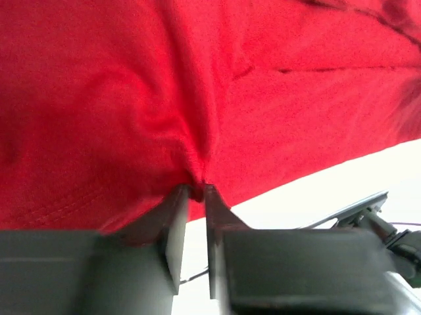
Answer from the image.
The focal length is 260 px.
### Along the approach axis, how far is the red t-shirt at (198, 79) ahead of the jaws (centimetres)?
3.0 cm.

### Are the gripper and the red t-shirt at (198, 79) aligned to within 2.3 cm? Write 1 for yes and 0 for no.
0

